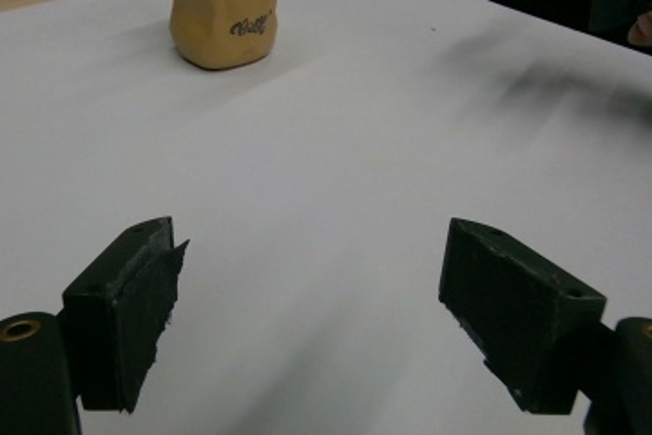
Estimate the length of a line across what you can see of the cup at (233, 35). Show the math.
Real size ≈ 8.2 cm
Opposite edges: (172, 35), (276, 35)
Apparent size = 276 − 172 = 104 px
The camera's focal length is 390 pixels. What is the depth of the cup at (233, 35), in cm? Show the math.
Depth = focal length × real size ÷ apparent size = 390 × 8.2 ÷ 104 = 30.7 cm
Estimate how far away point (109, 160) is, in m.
0.232
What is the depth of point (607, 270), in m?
0.224
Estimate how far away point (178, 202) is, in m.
0.218
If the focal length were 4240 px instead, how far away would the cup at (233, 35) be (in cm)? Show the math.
Depth = focal length × real size ÷ apparent size = 4240 × 8.2 ÷ 104 = 334.3 cm
